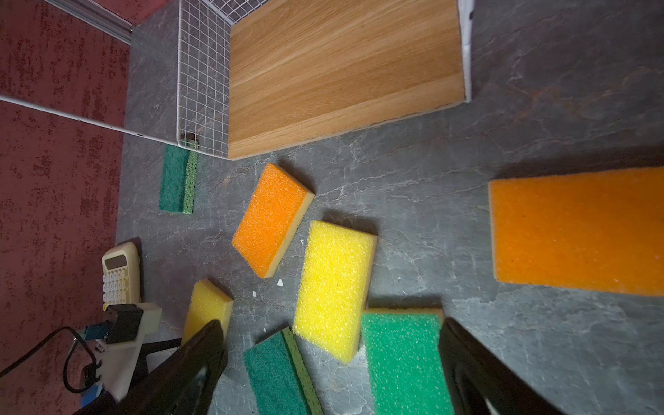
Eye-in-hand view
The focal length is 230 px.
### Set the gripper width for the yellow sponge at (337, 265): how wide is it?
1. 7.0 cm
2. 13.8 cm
1

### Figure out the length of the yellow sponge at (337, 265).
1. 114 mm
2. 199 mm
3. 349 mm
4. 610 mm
1

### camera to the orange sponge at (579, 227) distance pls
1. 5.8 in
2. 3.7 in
1

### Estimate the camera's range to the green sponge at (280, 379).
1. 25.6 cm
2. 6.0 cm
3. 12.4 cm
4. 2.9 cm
1

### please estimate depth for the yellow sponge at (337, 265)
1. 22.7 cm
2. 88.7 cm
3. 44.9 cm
1

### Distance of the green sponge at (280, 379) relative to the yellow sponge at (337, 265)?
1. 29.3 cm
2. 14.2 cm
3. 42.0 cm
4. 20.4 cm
2

